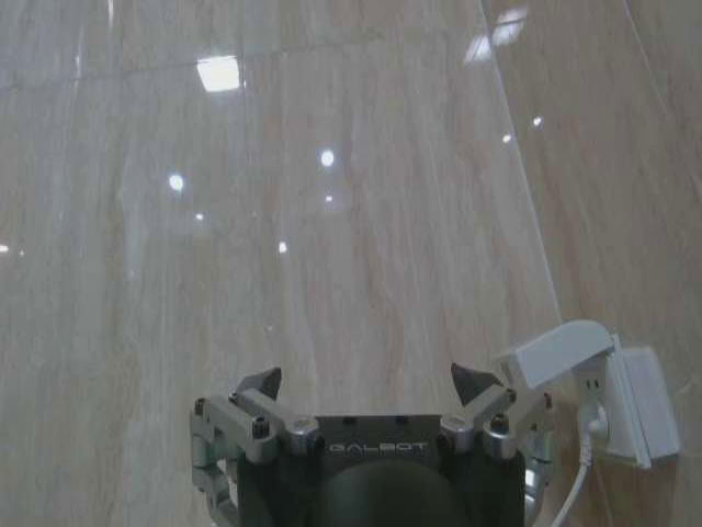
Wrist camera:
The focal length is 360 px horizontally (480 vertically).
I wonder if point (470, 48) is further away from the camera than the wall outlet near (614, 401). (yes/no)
Yes.
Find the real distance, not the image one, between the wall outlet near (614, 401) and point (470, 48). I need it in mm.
452 millimeters.
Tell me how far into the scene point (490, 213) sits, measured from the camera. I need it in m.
0.498 meters.
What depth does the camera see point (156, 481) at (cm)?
35.9 centimeters.
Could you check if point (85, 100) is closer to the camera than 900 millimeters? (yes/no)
Yes.
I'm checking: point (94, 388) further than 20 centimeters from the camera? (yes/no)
Yes.
